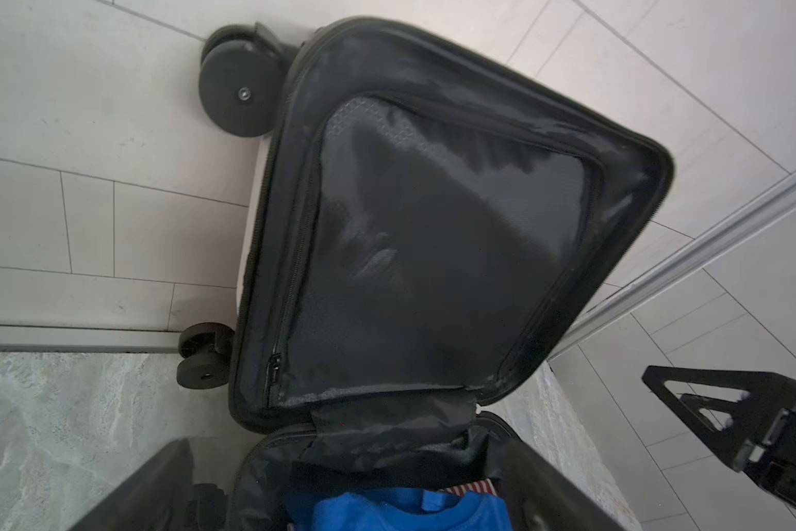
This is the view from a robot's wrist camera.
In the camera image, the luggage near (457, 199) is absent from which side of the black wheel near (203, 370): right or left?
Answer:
Left
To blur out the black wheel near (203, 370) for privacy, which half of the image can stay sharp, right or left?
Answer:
Right
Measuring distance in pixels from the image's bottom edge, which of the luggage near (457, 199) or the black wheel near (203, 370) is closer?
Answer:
The black wheel
